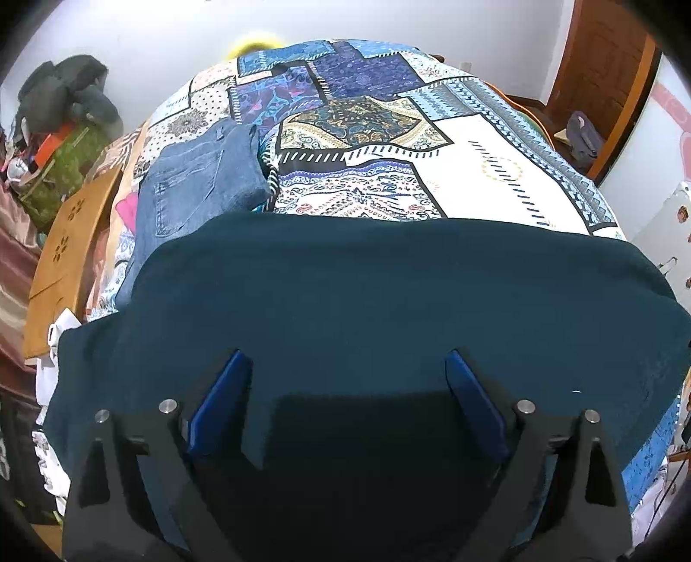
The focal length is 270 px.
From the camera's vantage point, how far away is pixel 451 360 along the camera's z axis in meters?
0.110

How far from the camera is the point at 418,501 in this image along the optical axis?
0.265ft

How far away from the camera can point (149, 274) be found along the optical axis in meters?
0.178

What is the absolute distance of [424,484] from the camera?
0.281 ft

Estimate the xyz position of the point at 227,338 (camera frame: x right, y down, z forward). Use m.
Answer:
(-0.066, 0.033, 0.135)

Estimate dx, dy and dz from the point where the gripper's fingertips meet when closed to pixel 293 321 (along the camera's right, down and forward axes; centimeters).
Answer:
(-2.9, -1.2, 1.0)

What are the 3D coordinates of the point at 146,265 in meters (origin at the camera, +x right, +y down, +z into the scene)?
(-0.181, -0.011, 0.190)

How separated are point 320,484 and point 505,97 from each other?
604mm

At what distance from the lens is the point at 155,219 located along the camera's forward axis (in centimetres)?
28.1

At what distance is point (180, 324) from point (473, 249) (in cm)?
19.7

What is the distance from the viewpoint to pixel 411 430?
10.2cm

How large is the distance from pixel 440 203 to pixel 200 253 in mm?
231

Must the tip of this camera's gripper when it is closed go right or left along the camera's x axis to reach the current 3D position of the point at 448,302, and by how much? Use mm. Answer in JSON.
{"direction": "right", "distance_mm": 57}

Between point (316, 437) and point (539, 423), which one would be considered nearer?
point (539, 423)

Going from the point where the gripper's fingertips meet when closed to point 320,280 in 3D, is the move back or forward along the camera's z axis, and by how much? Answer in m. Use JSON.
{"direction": "forward", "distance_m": 0.026}

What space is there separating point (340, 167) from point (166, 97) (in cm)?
148.5

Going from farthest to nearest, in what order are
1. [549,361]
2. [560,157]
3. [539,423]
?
1. [560,157]
2. [549,361]
3. [539,423]

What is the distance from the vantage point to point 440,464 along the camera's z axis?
0.091 m

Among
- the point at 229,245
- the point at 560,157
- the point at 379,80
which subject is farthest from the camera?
the point at 379,80

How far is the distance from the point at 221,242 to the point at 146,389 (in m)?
0.115

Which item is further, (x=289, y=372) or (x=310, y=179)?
(x=310, y=179)

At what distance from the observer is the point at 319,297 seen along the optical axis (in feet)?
0.489

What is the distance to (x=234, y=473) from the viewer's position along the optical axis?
0.090 meters

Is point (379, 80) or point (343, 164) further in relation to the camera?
point (379, 80)

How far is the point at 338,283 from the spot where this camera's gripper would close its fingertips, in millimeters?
40

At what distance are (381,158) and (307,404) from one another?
0.281 metres

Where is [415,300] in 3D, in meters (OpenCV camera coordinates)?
(0.038, 0.012, 0.145)
